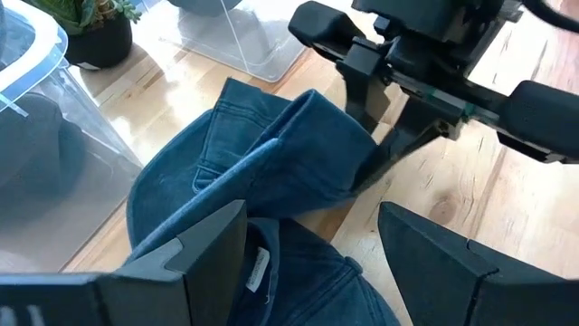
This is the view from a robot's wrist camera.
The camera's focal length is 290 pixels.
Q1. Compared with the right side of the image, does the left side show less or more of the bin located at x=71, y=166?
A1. more

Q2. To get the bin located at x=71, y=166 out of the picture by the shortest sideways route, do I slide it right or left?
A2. left

